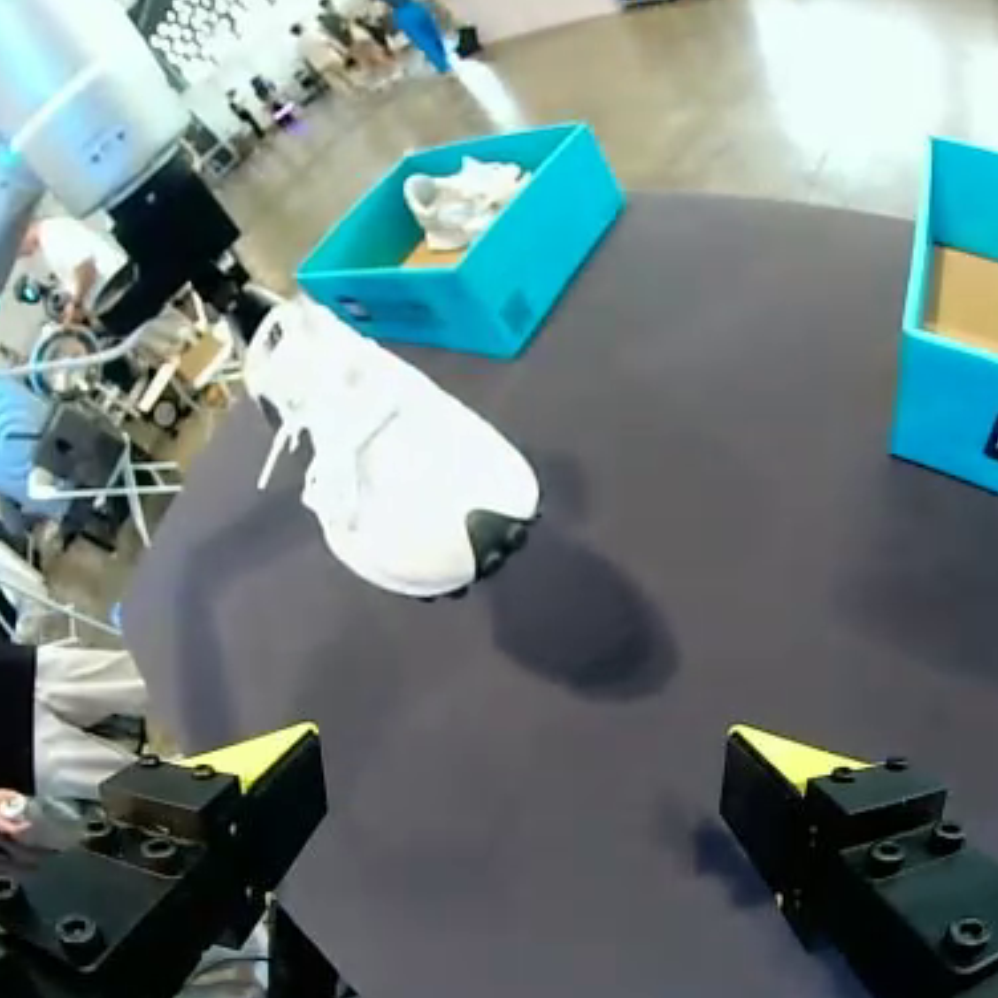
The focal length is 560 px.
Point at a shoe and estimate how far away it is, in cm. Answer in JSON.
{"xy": [420, 497], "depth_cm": 24.4}
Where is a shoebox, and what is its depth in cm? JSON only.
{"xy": [479, 298], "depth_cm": 54.3}
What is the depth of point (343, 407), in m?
0.266
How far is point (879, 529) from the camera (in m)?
0.366
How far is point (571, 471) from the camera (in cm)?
51.7
